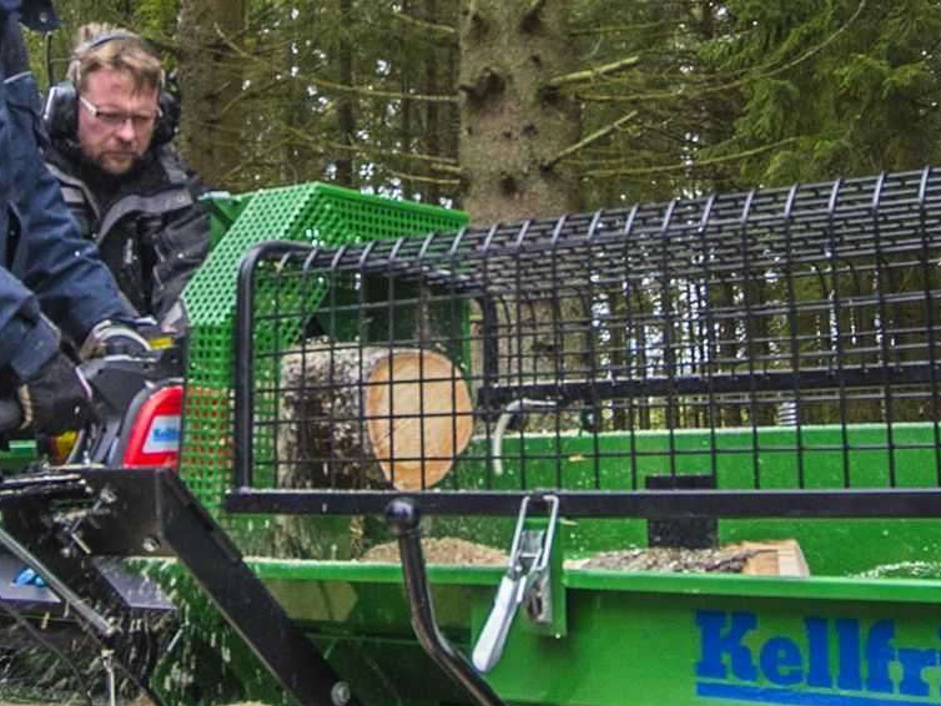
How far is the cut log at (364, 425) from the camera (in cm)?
275.8
